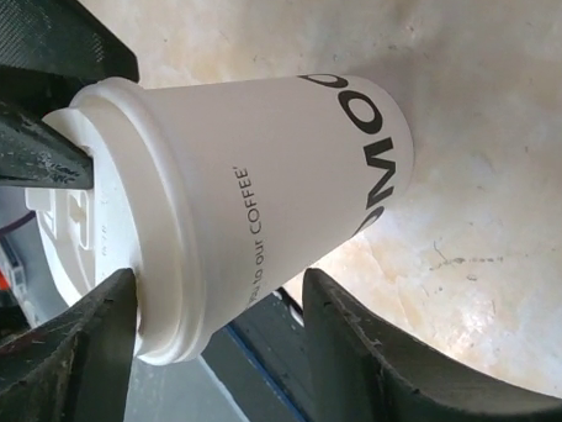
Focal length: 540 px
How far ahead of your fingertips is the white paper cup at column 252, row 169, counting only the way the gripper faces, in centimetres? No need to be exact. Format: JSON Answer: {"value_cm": 2}
